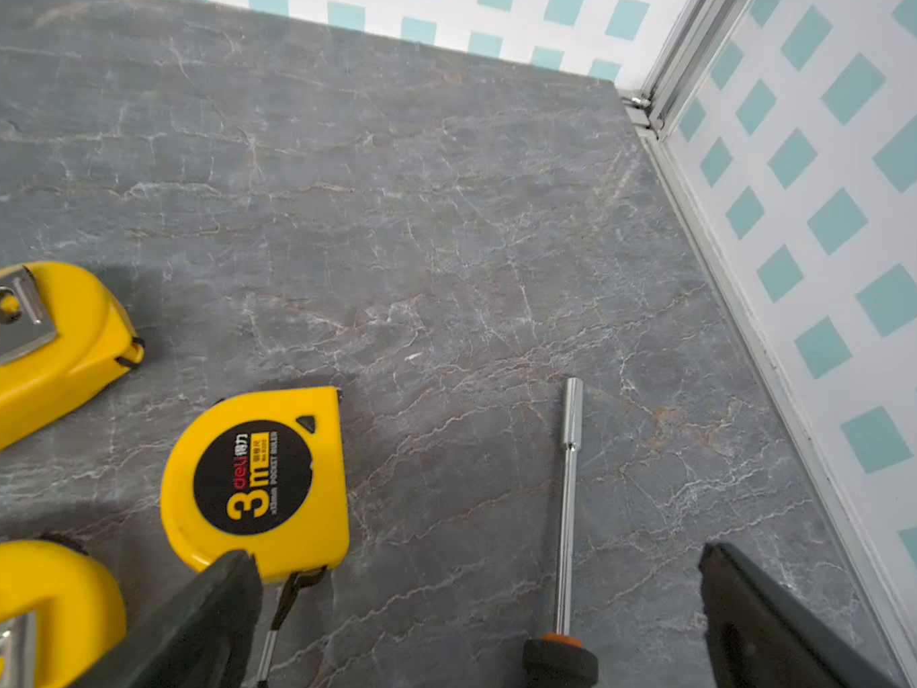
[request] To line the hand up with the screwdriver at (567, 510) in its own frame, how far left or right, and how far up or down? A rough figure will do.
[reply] Right by 0.04m, then down by 0.06m.
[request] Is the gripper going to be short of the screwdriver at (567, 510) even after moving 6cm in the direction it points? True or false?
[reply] True.
